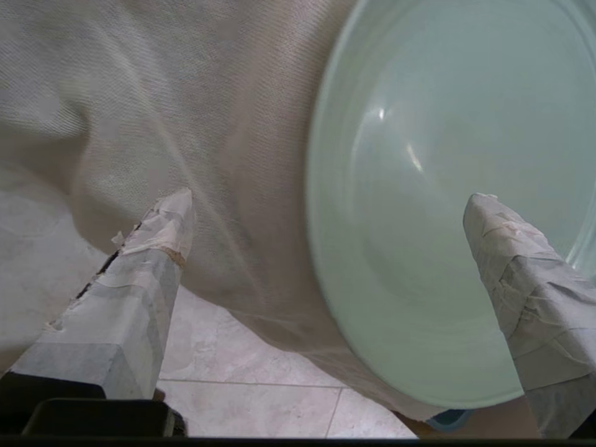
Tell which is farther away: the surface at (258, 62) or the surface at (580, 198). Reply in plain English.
The surface at (580, 198).

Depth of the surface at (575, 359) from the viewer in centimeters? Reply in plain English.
Close to 7.4 cm.

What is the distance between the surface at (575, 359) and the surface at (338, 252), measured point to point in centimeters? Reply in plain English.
About 8.2 cm apart.

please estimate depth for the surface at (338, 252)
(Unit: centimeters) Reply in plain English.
Its depth is about 14.5 cm.

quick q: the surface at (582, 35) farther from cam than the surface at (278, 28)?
yes

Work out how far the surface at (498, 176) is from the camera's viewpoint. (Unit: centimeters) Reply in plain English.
Roughly 17.3 cm.

